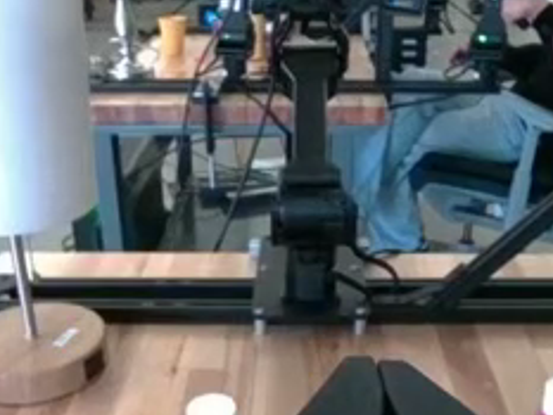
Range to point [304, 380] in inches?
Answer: Approximately 28.4 inches
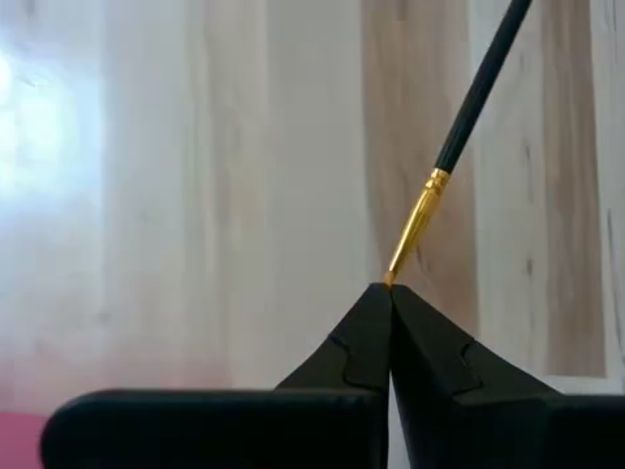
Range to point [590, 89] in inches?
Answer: Approximately 5.7 inches
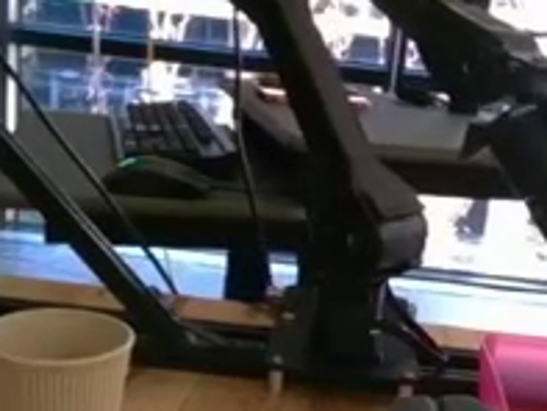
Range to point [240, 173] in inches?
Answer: Approximately 44.3 inches
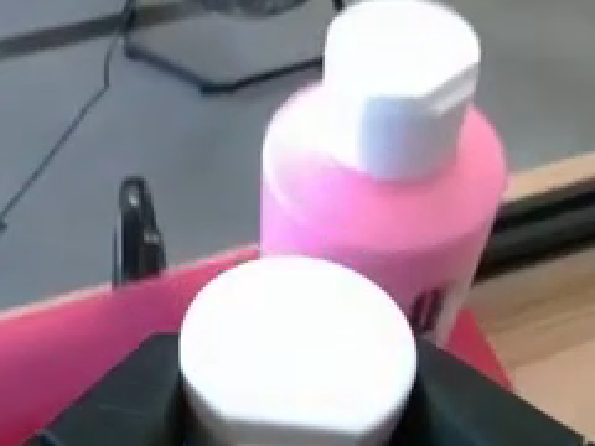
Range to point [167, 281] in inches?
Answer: Approximately 9.1 inches
